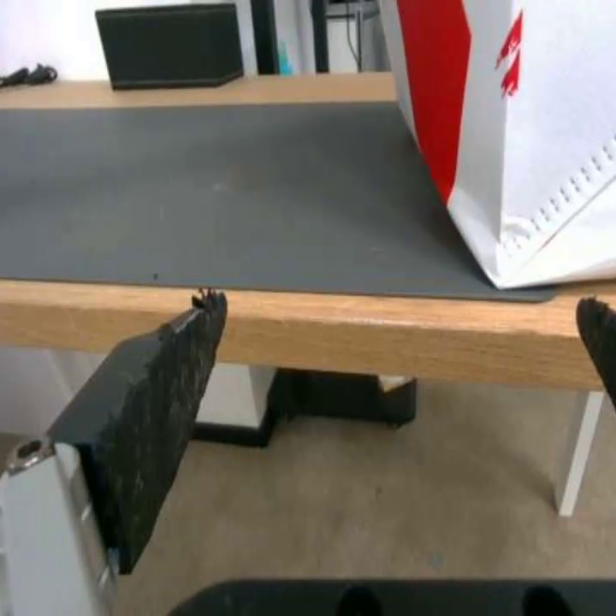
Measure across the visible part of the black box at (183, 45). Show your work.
Actual span ≈ 23.1 cm
Edge pixels: (104, 50), (239, 43)
Span in pixels = √((239 - 104)² + (50 - 43)²) = 135 px
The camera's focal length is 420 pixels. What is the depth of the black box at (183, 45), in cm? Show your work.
Distance from the camera = focal length · actual span / span in pixels = 420 · 23.1 / 135 = 71.9 cm
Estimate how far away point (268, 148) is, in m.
0.410
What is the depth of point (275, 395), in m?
1.294
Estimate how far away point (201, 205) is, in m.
0.309
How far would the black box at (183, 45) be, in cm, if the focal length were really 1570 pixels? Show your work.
Distance from the camera = focal length · actual span / span in pixels = 1570 · 23.1 / 135 = 268.6 cm
